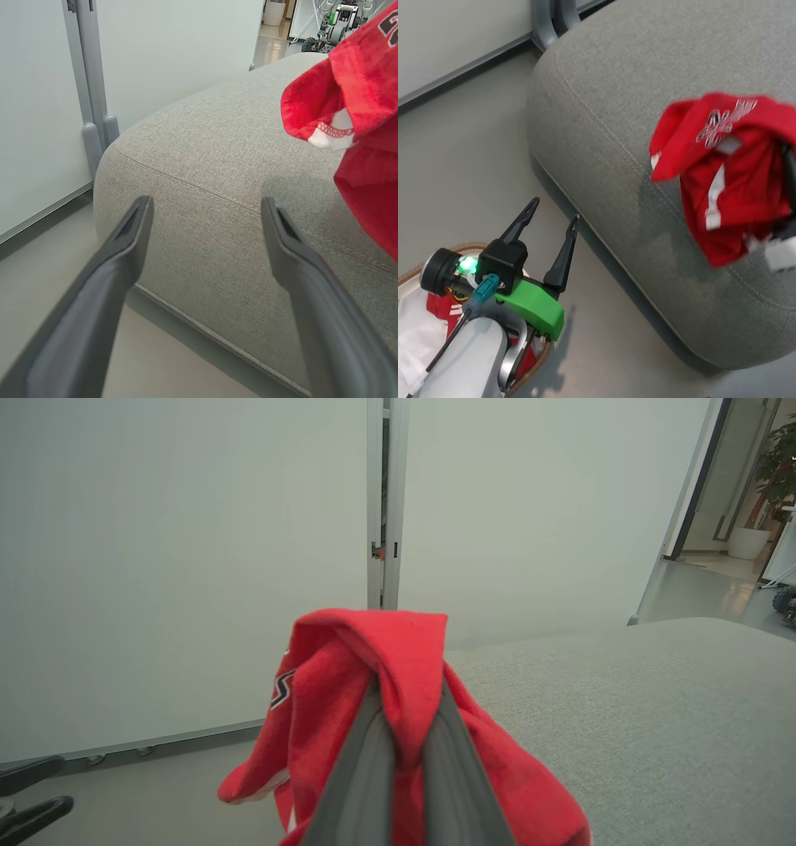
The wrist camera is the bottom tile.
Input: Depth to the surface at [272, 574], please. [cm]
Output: roughly 62.1 centimetres
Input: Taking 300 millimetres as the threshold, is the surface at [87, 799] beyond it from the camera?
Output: yes
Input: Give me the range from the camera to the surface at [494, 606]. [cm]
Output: roughly 85.8 centimetres
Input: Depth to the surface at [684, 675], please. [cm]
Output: roughly 45.3 centimetres
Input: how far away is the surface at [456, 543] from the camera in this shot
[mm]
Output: roughly 739 millimetres
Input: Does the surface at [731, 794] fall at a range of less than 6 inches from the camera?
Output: no
